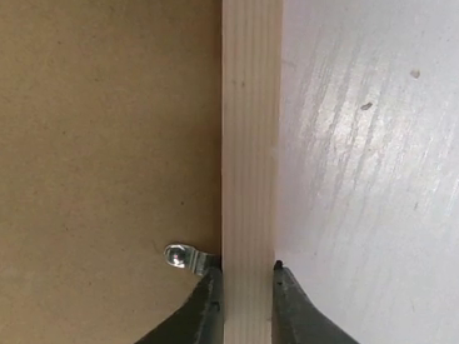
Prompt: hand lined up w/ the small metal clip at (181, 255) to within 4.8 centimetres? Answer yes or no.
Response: Yes

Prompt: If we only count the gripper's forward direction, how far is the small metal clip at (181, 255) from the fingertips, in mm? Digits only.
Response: 9

